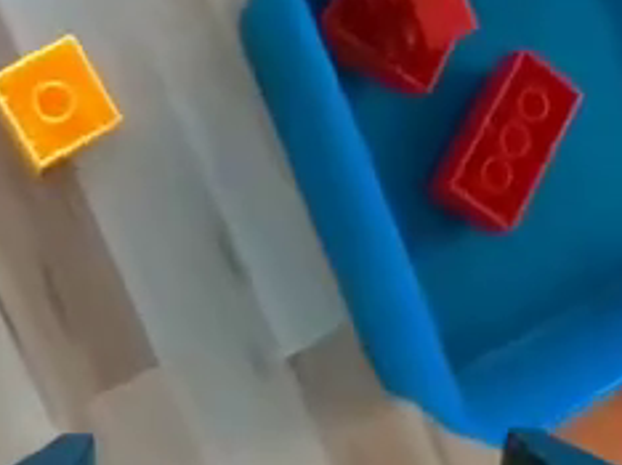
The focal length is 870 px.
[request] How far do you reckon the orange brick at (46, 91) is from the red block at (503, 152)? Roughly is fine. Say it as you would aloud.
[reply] Eighteen centimetres.
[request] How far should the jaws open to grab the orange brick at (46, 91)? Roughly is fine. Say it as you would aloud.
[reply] Three centimetres.
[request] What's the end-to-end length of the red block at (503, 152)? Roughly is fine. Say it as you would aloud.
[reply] Seven centimetres.
